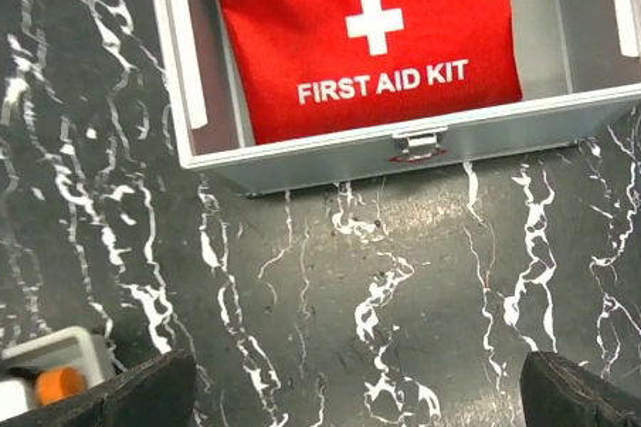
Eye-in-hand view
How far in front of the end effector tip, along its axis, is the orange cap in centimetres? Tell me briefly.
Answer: 11.8 centimeters forward.
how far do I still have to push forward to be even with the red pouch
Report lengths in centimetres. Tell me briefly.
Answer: I'd say 27.2 centimeters.
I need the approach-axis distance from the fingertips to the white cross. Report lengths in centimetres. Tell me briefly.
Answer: 27.5 centimeters forward.
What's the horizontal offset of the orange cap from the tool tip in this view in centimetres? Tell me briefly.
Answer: Best guess: 21.4 centimeters left.
